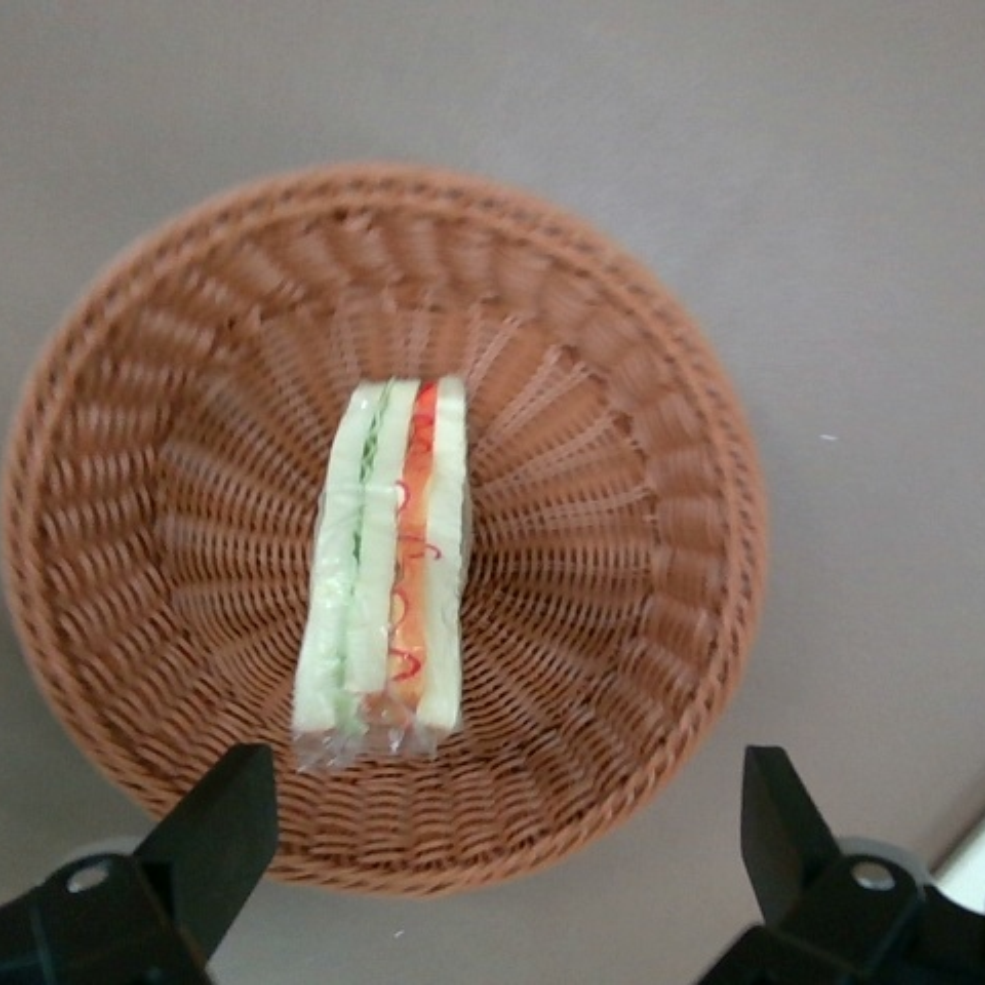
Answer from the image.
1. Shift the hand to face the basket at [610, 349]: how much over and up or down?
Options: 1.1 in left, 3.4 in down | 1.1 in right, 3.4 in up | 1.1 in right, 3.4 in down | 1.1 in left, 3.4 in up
1.1 in right, 3.4 in up
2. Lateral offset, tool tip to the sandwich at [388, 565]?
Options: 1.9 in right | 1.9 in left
1.9 in left
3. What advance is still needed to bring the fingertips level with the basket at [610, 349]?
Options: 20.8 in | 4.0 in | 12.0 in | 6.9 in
6.9 in
